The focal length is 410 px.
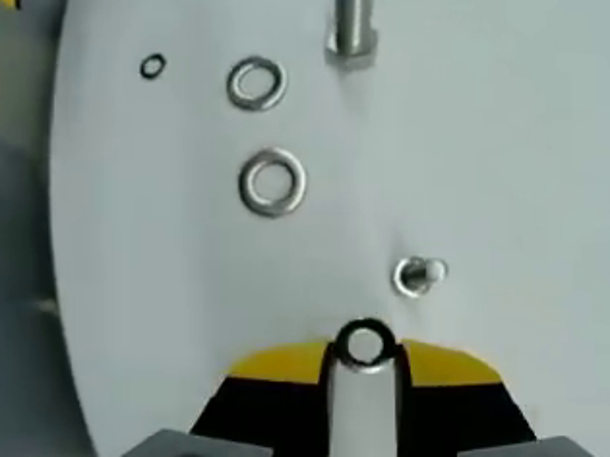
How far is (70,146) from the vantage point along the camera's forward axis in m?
0.23

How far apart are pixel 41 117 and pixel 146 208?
131 millimetres

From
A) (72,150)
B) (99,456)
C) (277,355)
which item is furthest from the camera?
(72,150)

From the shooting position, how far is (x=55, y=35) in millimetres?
268

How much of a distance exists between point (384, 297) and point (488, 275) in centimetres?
5.6

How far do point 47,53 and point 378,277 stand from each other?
0.30m

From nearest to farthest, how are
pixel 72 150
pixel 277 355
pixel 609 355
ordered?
pixel 277 355 → pixel 609 355 → pixel 72 150

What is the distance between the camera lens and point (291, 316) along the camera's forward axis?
20.4 centimetres

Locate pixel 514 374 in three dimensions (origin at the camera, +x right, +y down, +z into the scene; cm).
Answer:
(10.6, 8.1, 18.7)

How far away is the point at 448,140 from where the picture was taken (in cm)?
21.1

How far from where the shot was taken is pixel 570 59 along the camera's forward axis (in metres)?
0.21

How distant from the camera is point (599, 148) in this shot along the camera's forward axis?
0.20 m

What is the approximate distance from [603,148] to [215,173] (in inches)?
9.13

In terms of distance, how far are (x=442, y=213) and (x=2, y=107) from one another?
11.61 inches

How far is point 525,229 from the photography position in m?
0.20

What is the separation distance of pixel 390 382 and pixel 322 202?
99mm

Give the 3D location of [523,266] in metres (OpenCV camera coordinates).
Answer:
(0.114, 0.023, 0.196)

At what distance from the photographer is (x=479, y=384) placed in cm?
8.3

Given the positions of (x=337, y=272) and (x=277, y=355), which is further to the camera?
(x=337, y=272)

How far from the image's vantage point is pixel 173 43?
9.42 inches

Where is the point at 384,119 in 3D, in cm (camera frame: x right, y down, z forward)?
(4.3, -6.0, 21.6)

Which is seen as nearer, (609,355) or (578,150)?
(609,355)

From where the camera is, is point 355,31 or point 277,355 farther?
point 355,31
